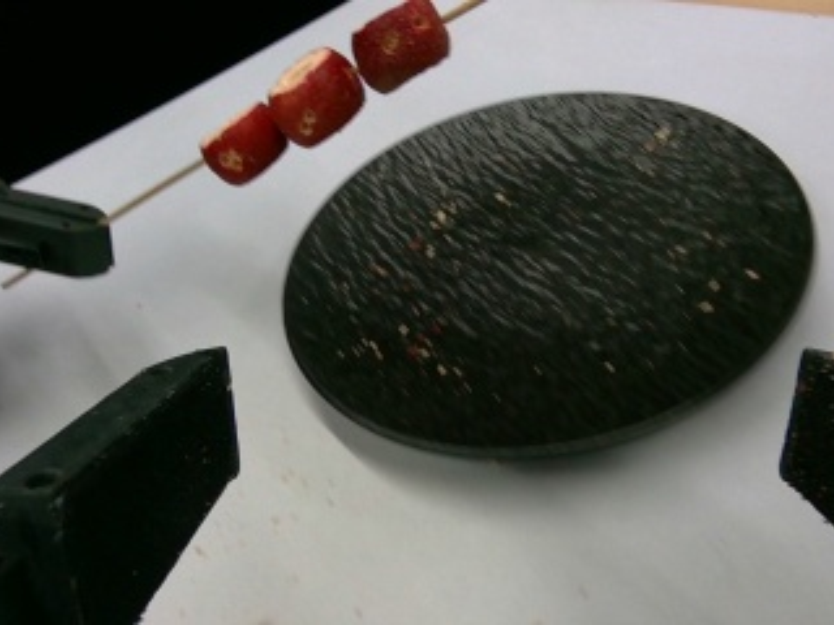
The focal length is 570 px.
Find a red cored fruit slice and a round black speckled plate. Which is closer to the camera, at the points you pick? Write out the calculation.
Red cored fruit slice: at (316, 97), depth ≈ 17.5 cm
Round black speckled plate: at (551, 269), depth ≈ 23.2 cm
Depths: 17.5 < 23.2
Answer: red cored fruit slice
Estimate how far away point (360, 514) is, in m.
0.190
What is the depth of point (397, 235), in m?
0.267
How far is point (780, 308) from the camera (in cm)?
17.9
